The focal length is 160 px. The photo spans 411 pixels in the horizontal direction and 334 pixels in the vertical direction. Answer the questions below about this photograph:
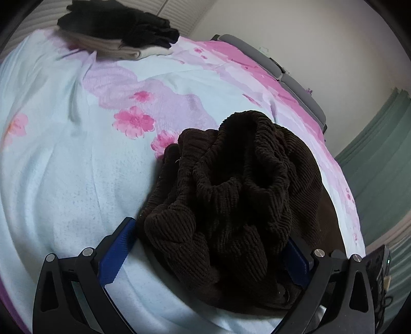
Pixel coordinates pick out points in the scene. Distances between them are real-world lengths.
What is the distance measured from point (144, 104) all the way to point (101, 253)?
0.166 meters

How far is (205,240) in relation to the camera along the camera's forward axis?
7.5cm

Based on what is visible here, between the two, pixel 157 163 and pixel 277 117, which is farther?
pixel 277 117

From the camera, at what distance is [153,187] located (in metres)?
0.115

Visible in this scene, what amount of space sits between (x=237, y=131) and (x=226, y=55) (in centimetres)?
140.7

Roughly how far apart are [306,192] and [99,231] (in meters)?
0.132

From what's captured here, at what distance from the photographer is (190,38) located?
170.4 centimetres

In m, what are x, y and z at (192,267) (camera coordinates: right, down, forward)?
(-0.006, 0.046, 0.069)

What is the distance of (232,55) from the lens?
3.675ft

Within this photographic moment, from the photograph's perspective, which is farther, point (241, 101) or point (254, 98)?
point (254, 98)

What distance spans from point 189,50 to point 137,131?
602 millimetres

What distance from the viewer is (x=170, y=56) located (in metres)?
0.360

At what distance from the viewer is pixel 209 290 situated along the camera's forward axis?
72 mm

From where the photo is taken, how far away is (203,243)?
0.074m

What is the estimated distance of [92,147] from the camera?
0.101m

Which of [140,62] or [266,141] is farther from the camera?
[140,62]

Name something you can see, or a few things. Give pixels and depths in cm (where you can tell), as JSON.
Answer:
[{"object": "pale blue blanket", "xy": [64, 167]}, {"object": "dark brown ribbed pants", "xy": [231, 200], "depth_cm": 7.4}]

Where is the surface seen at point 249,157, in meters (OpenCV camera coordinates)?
(0.026, -0.010, 0.087)
